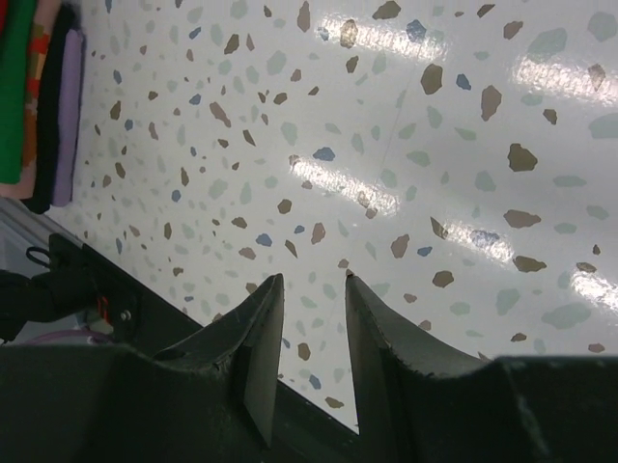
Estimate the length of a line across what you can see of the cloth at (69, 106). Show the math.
Real size: about 21.8 cm
Opposite edges: (62, 205), (75, 30)
Apparent size = sqrt((75 - 62)^2 + (205 - 30)^2) = 175 px
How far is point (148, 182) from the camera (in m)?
0.42
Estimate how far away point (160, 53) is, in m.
0.37
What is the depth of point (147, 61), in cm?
38.0
